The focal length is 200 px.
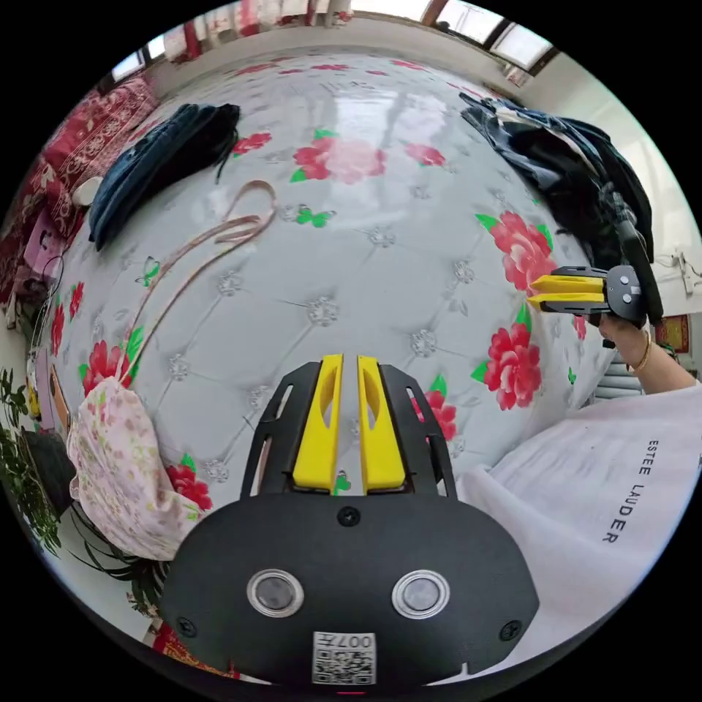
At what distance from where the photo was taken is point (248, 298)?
231mm

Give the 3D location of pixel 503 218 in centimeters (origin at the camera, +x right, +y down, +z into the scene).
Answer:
(29.6, -27.8, 28.4)

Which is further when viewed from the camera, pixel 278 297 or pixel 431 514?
pixel 278 297

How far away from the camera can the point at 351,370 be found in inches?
9.59

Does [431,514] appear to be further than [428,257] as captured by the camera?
No

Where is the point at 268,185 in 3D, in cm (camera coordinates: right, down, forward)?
(-13.7, -27.1, 23.6)

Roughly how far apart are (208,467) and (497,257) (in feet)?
1.826

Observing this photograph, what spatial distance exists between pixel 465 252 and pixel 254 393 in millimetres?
364

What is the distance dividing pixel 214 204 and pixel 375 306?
1.017ft

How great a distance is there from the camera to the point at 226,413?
223 mm

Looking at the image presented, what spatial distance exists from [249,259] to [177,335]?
0.472 feet

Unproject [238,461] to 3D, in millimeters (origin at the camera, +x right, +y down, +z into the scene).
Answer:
(-152, 135, 222)

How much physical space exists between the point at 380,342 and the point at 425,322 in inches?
2.64

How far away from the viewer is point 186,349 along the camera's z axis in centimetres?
21.7

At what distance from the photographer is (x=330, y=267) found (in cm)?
24.4

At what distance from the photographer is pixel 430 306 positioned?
0.258 meters

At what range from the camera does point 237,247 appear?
0.753 feet

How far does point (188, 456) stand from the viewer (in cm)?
21.1

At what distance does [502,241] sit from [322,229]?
31.7 cm

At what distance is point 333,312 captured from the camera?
24.3 cm

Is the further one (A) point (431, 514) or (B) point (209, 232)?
(B) point (209, 232)
